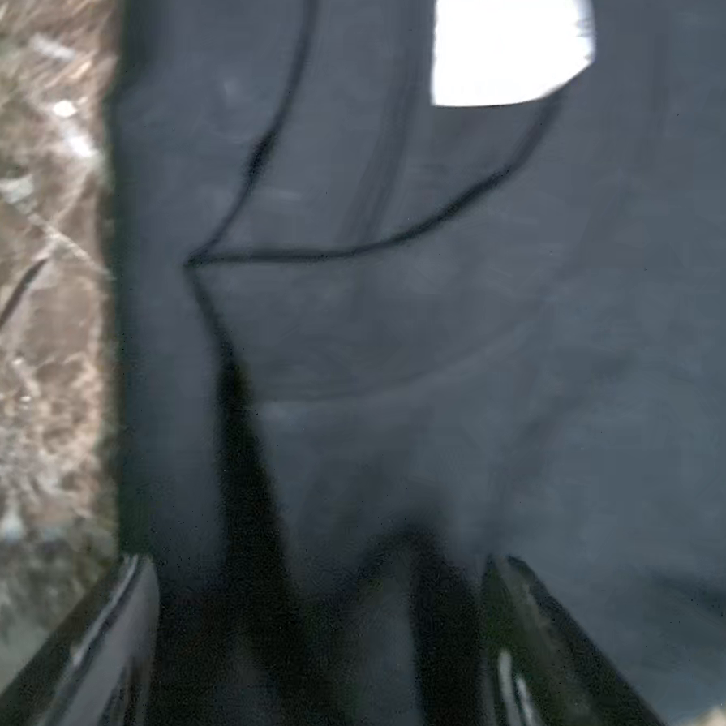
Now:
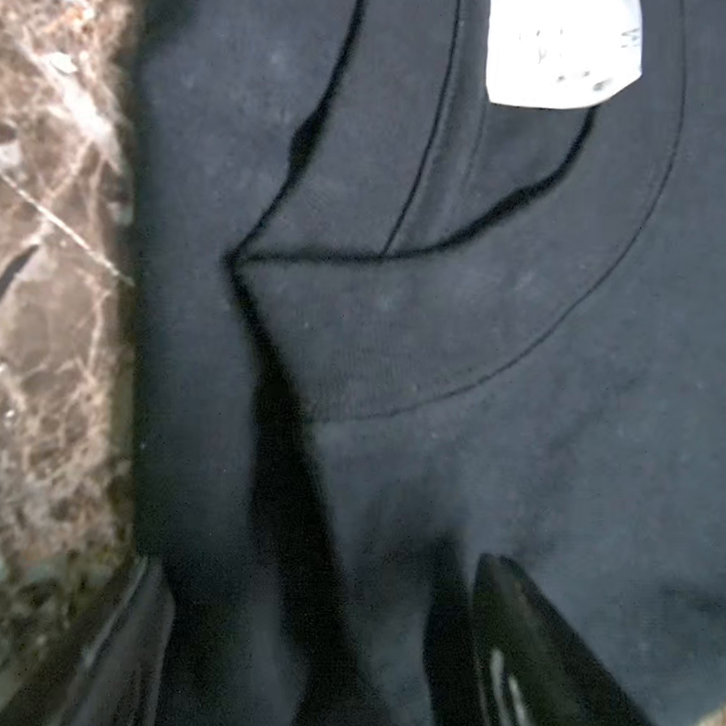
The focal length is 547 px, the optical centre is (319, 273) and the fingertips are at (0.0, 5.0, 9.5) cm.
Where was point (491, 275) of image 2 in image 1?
[444, 266]
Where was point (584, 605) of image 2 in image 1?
[564, 585]
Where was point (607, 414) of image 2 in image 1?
[588, 400]
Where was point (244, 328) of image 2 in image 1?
[205, 323]
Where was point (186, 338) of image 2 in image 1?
[154, 333]
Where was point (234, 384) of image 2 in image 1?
[198, 372]
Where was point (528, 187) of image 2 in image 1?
[484, 182]
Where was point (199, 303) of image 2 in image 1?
[165, 302]
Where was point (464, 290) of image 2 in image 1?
[415, 282]
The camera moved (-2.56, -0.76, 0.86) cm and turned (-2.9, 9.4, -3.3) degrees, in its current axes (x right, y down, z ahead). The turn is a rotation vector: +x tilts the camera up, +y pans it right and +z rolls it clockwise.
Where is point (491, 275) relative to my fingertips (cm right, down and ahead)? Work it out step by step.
Same point in image 1: (444, 266)
Lens distortion: small
Corrected for the turn = (444, 266) rotated by (2.9, -9.4, 3.3) degrees = (353, 243)
Shift in x = 353 - 491 = -138 px
Pixels from centre = 353 - 319 = 34 px
Depth = (focal length · move right - pixels from centre · move ahead) / shift = (547 · (-2.56) - 34 · 0.86) / (-138) = (-1400.32 - 29.24) / (-138) = -1429.56 / (-138) = 10.4 cm
Right of the camera = (x - centre x) · depth / focal length = (491 - 319) · 10.4 / 547 = 3.3 cm
Down from the camera = (y - centre y) · depth / focal length = (275 - 273) · 10.4 / 547 = 0.0 cm
From the fingertips = (right, down, depth) - fingertips = (3.3, 0.0, 10.4) - (0.0, 5.0, 9.5) = (3.3, -5.0, 0.9) cm
Would closing now pinch that exact spot? no
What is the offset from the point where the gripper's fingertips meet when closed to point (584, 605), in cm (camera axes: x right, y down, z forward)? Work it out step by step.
Same point in image 1: (564, 585)
Lens distortion: small
Corrected for the turn = (564, 585) rotated by (2.9, -9.4, 3.3) degrees = (442, 544)
Shift in x = 442 - 584 = -142 px
Pixels from centre = 442 - 319 = 123 px
Depth = (focal length · move right - pixels from centre · move ahead) / shift = (547 · (-2.56) - 123 · 0.86) / (-142) = (-1400.32 - 105.78) / (-142) = -1506.1 / (-142) = 10.6 cm
Right of the camera ≈ 5.2 cm
Down from the camera ≈ 6.0 cm
From the fingertips = (right, down, depth) - fingertips = (5.2, 6.0, 10.6) - (0.0, 5.0, 9.5) = (5.2, 1.0, 1.1) cm
Would closing now pinch that exact spot? no
